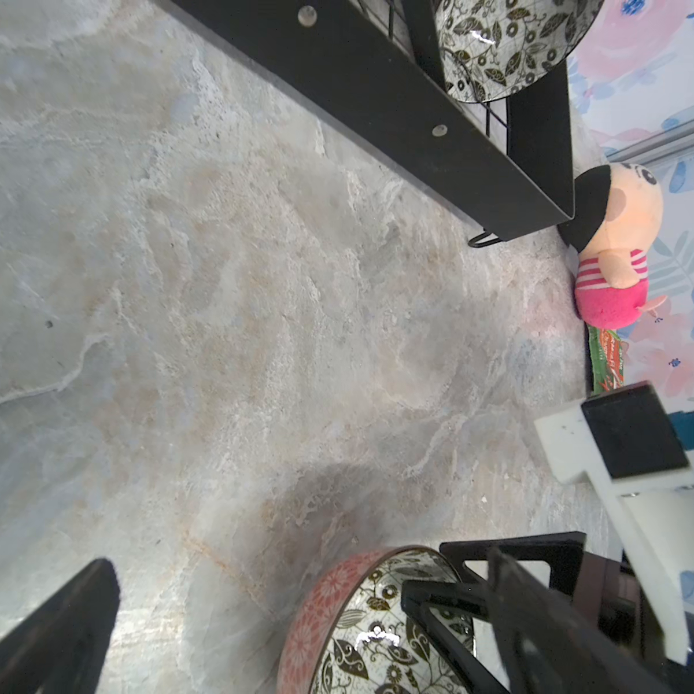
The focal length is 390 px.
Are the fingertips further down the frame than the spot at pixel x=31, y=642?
No
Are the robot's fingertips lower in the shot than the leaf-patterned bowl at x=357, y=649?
No
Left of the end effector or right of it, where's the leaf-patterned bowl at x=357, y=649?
Right
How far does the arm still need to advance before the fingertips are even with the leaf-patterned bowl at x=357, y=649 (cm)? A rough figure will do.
6 cm
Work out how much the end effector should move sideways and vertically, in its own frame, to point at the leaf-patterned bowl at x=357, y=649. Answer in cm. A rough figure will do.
3 cm right, then 15 cm down
